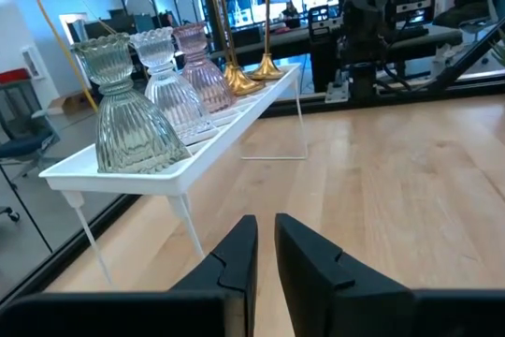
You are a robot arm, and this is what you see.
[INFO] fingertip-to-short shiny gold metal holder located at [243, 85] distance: 0.29 m
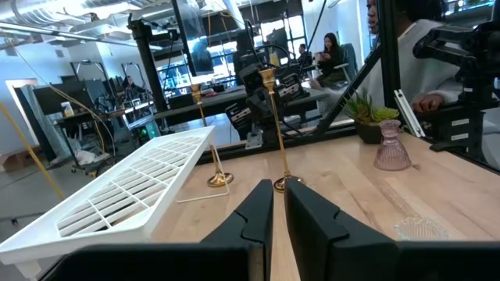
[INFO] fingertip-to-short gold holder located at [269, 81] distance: 0.40 m
